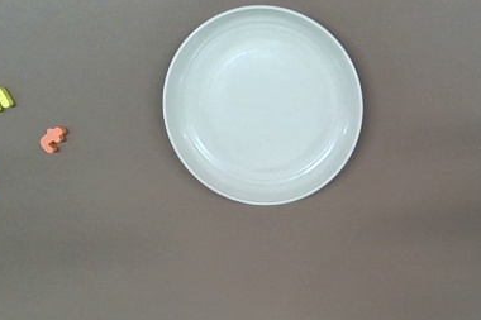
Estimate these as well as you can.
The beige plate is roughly 8 in across.
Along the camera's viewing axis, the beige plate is 20 in out.
